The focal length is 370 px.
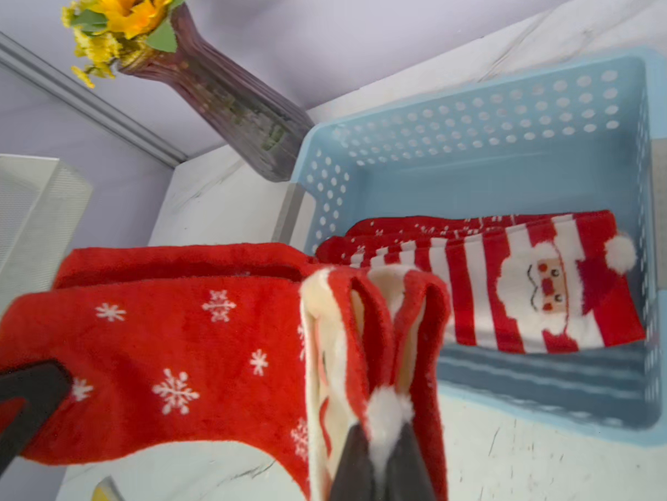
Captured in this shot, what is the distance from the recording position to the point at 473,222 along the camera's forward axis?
309 millimetres

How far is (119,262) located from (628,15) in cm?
45.2

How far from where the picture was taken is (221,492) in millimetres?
395

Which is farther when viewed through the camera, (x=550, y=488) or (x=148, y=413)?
(x=550, y=488)

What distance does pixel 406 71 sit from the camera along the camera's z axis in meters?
0.47

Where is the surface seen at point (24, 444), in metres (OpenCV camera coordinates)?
(-0.140, 0.083, 0.192)

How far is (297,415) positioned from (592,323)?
0.595 ft

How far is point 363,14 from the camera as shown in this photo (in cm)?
43.4

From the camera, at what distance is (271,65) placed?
53.8cm

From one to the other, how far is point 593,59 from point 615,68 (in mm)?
15

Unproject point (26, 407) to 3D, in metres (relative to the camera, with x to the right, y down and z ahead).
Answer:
(-0.141, 0.067, 0.193)

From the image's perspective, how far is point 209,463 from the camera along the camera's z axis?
42.0cm

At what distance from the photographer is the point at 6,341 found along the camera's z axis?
7.73 inches

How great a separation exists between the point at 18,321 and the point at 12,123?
56.0 cm

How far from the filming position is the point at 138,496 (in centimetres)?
47.1

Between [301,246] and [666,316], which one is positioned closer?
[666,316]

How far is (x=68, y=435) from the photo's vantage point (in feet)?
0.68

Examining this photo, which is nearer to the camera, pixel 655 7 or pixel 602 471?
pixel 602 471

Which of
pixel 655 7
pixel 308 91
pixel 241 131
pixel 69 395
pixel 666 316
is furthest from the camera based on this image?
pixel 308 91

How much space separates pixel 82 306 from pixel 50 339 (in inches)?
0.81

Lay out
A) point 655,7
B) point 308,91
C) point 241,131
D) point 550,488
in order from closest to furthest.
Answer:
point 550,488, point 655,7, point 241,131, point 308,91

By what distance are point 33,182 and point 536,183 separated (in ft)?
2.05

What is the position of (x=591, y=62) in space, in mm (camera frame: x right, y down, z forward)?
(171, -116, 221)
